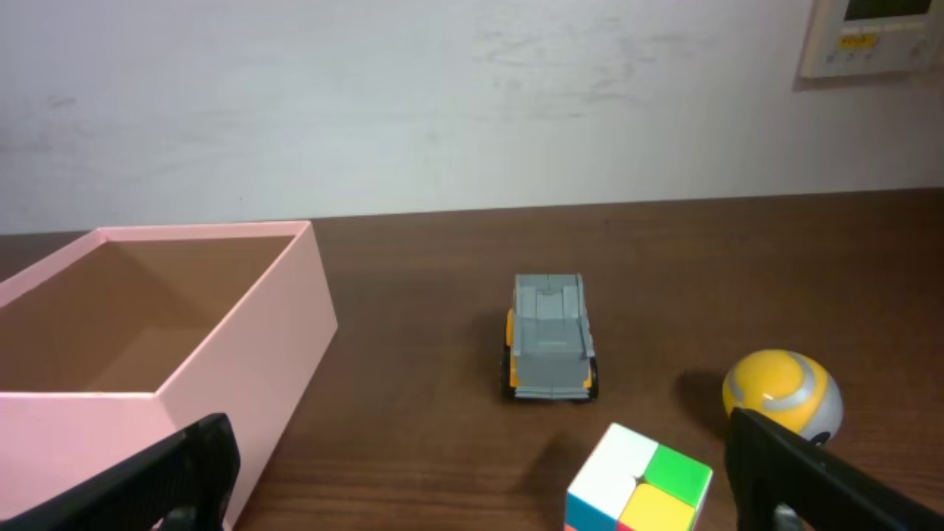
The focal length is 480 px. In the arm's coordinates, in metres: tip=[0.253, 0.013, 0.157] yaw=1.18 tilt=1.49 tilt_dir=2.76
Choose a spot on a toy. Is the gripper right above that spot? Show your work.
Toy: at (549, 360)
Going straight down, the gripper lands: below the image
Gap right in the image ~ 0.038 m
Gap up in the image ~ 0.156 m
Image right, in the arm's axes = (cos(yaw), sin(yaw)) = (cos(1.18), sin(1.18)) = (0.381, 0.925)
Image up, in the arm's axes = (-sin(yaw), cos(yaw)) = (-0.925, 0.381)
Move = gap right * image right + gap up * image up = 0.038 * (0.381, 0.925) + 0.156 * (-0.925, 0.381) = (-0.130, 0.095) m
Target = tip + move = (0.253, 0.013) + (-0.130, 0.095) = (0.123, 0.108) m
Length of the move = sqrt((-0.130)**2 + 0.095**2) = 0.161 m
Lined up (within 0.02 m)? 0.161 >= 0.02, so no
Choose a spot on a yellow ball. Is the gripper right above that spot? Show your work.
Yellow ball: at (778, 384)
Going straight down, the gripper lands: below the image
Gap right in the image ~ 0.161 m
Gap up in the image ~ 0.132 m
Image right, in the arm's axes = (cos(yaw), sin(yaw)) = (cos(1.18), sin(1.18)) = (0.381, 0.925)
Image up, in the arm's axes = (-sin(yaw), cos(yaw)) = (-0.925, 0.381)
Move = gap right * image right + gap up * image up = 0.161 * (0.381, 0.925) + 0.132 * (-0.925, 0.381) = (-0.061, 0.199) m
Target = tip + move = (0.253, 0.013) + (-0.061, 0.199) = (0.192, 0.212) m
Length of the move = sqrt((-0.061)**2 + 0.199**2) = 0.208 m
Lined up (within 0.02 m)? 0.208 >= 0.02, so no
